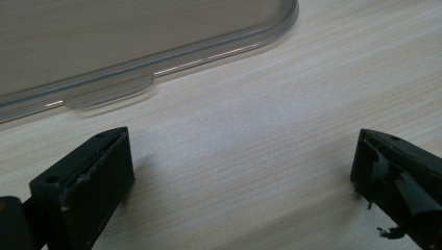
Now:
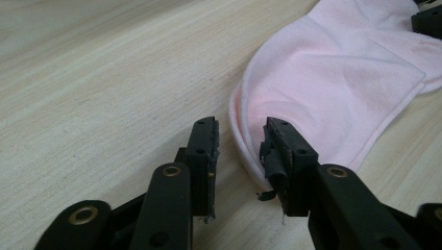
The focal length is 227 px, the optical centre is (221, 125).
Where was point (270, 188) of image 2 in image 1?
on the gripper
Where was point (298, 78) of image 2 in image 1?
out of view
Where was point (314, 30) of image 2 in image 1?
out of view
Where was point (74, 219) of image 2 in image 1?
on the gripper
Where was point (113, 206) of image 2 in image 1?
out of view
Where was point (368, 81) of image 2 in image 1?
out of view
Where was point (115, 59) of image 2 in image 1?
out of view
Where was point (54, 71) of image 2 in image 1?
[407, 18]
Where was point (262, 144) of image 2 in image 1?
on the gripper
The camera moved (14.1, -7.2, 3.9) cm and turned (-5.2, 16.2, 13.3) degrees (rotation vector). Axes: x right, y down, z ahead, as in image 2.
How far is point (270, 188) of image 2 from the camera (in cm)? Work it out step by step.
Same point in image 1: it moves with the camera, so can't triangulate
Estimated depth ≈ 10.0 cm
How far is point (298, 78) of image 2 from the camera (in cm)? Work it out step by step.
Same point in image 1: out of view, so can't triangulate
Estimated depth ≈ 11.8 cm
